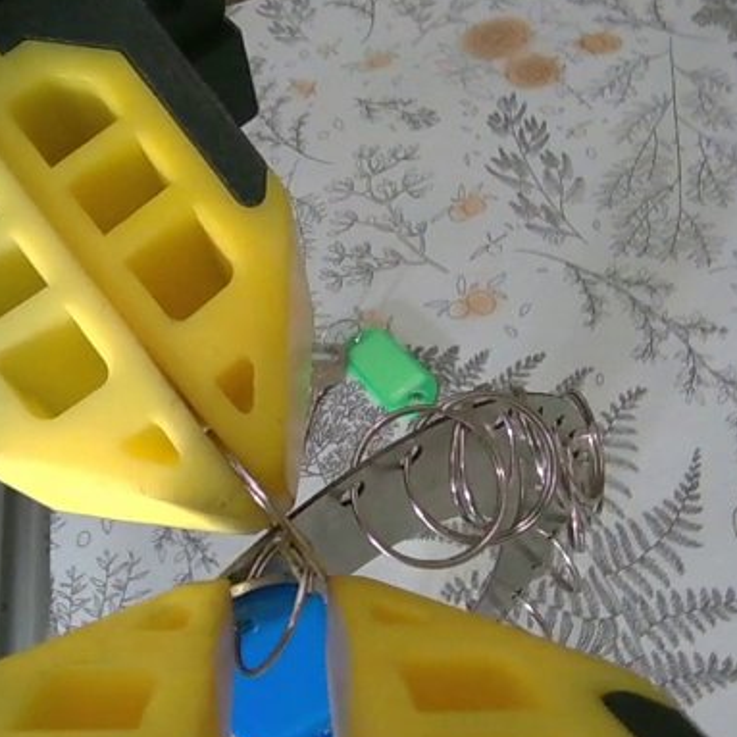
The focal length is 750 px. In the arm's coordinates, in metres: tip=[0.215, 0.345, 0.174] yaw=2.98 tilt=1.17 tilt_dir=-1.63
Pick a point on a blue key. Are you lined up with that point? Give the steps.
Blue key: pixel (279, 709)
Where the gripper would land, going straight down: (309, 658)
Error right in the picture ≈ -0.005 m
Error up in the picture ≈ -0.005 m
Picture right, in the arm's axes = (cos(yaw), sin(yaw)) = (cos(2.98), sin(2.98)) = (-0.987, 0.161)
Picture up, in the arm's axes = (-sin(yaw), cos(yaw)) = (-0.161, -0.987)
Move = error right · picture right + error up · picture up = -0.005 · (-0.987, 0.161) + (-0.005) · (-0.161, -0.987) = (0.006, 0.004) m
Goal = tip + move = (0.215, 0.345) + (0.006, 0.004) = (0.221, 0.349) m
Length of the move = √(0.006² + 0.004²) = 0.007 m
Lined up (within 0.02 m)? 0.007 < 0.02, so yes
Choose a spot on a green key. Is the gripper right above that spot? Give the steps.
Green key: pixel (383, 366)
Where the gripper would land, going straight down: (309, 658)
Error right in the picture ≈ 0.010 m
Error up in the picture ≈ 0.152 m
Picture right, in the arm's axes = (cos(yaw), sin(yaw)) = (cos(2.98), sin(2.98)) = (-0.987, 0.161)
Picture up, in the arm's axes = (-sin(yaw), cos(yaw)) = (-0.161, -0.987)
Move = error right · picture right + error up · picture up = 0.010 · (-0.987, 0.161) + 0.152 · (-0.161, -0.987) = (-0.034, -0.148) m
Goal = tip + move = (0.215, 0.345) + (-0.034, -0.148) = (0.181, 0.197) m
Length of the move = √((-0.034)² + (-0.148)²) = 0.152 m
Lined up (within 0.02 m)? 0.152 ≥ 0.02, so no
